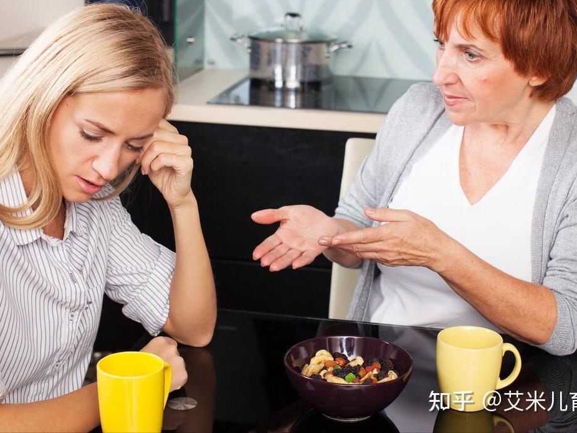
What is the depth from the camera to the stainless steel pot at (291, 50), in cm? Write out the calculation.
Edge pixels: (250, 76), (336, 38)
Actual span across the view ≈ 27.6 cm
Span in pixels = √((336 − 250)² + (76 − 38)²) = 94 px
Focal length ≈ 870 px
Depth = focal length × actual span / span in pixels = 870 × 27.6 / 94 = 255.4 cm
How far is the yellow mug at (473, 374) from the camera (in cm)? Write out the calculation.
Edge pixels: (435, 366), (521, 366)
Actual span across the view ≈ 10.2 cm
Span in pixels = 521 − 435 = 86 px
Depth = focal length × actual span / span in pixels = 870 × 10.2 / 86 = 103.2 cm
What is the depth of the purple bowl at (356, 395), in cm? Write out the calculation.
Edge pixels: (285, 370), (413, 370)
Actual span across the view ≈ 14.5 cm
Span in pixels = 413 − 285 = 128 px
Depth = focal length × actual span / span in pixels = 870 × 14.5 / 128 = 98.6 cm
